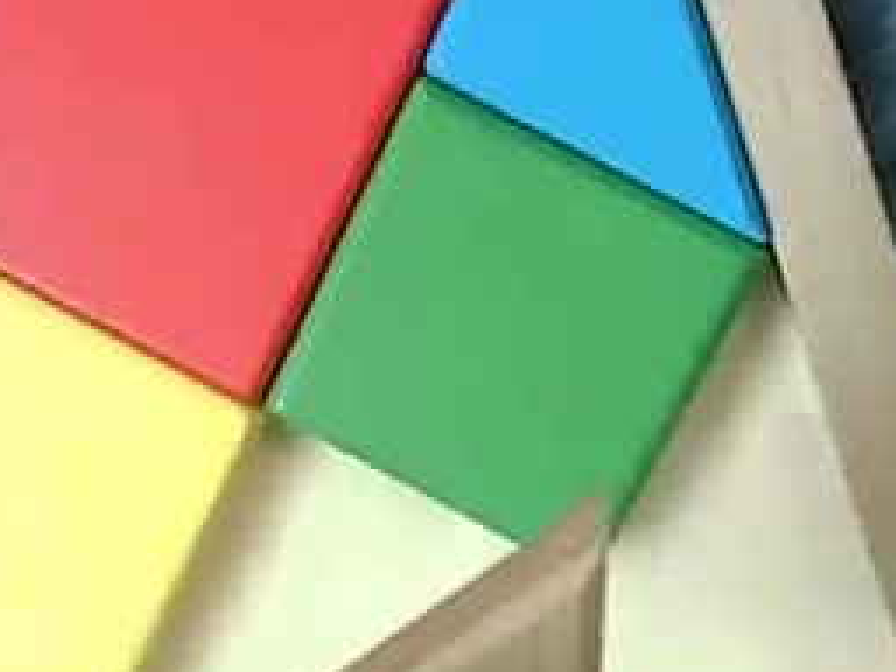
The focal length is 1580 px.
When the red triangle seen at column 134, row 99 is dragged toward the photo's centre, which side of it trails, left or right? left
If a robot told to pick up whichever of the red triangle seen at column 134, row 99 or the green square is on the left grabbed the wrong one, which did it grab? the green square
From which side of the photo should a sideways-moving cover start so that the green square stays visible longer than the yellow triangle seen at column 15, row 474, left or right? left
If a printer prints this photo starting from its top edge, which of the red triangle seen at column 134, row 99 or the yellow triangle seen at column 15, row 474 gets printed first? the red triangle
If the photo is rotated 180 degrees, on which side of the small blue triangle seen at column 568, row 29 does the yellow triangle seen at column 15, row 474 appear, left or right? right
